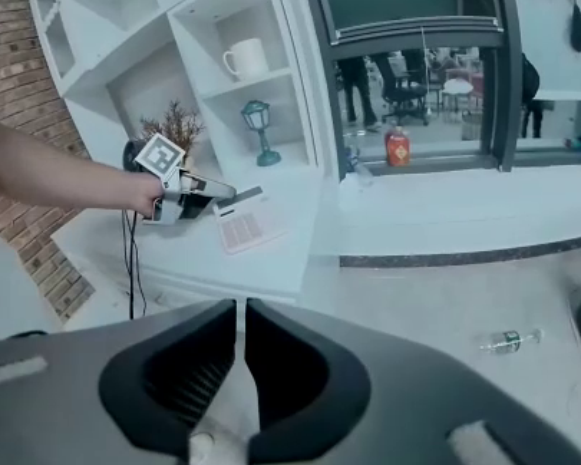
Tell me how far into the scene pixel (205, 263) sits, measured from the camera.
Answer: approximately 0.355 m
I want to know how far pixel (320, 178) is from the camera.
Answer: approximately 0.497 m
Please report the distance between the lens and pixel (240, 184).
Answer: approximately 0.558 m
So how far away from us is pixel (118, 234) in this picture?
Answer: approximately 0.486 m
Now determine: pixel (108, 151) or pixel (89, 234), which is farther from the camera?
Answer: pixel (108, 151)
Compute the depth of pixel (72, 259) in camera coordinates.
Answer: approximately 0.602 m
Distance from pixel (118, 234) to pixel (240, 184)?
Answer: approximately 0.377 m
